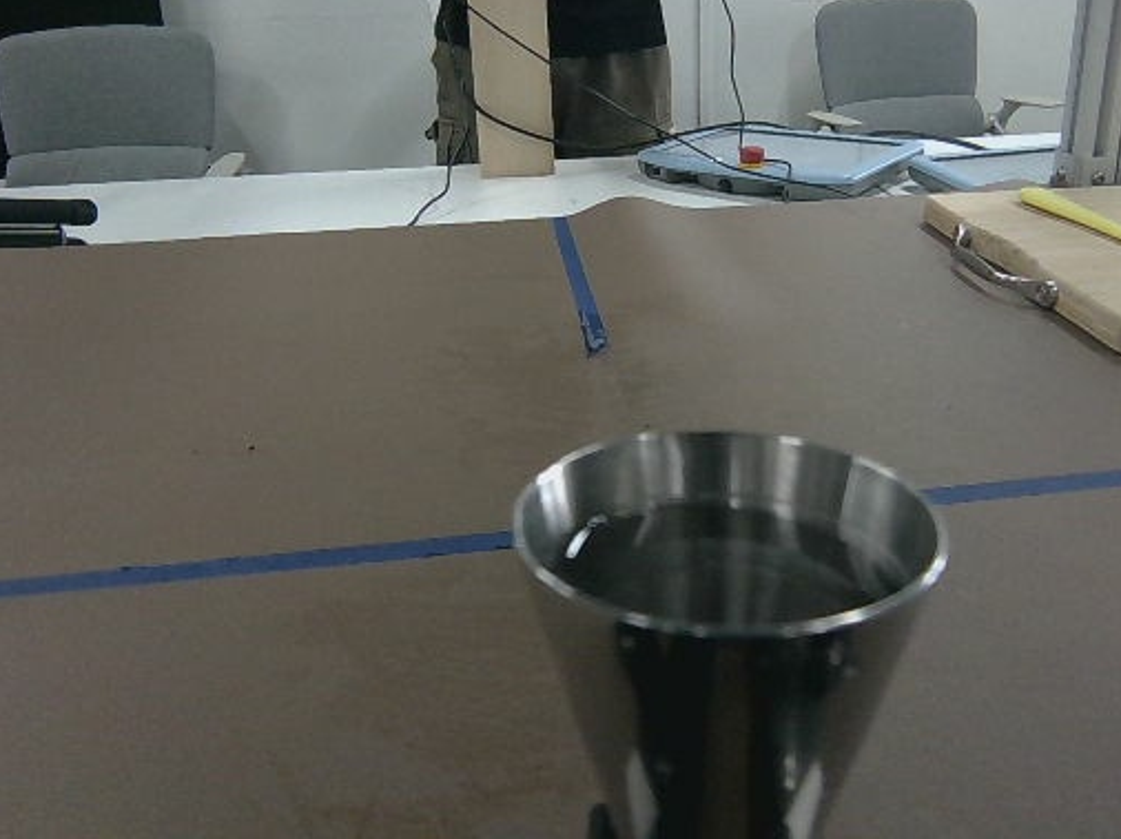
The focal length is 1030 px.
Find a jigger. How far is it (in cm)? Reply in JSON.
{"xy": [732, 583], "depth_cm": 21.1}
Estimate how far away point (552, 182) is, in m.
1.268
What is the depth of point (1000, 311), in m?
0.522
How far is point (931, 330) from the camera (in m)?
0.502
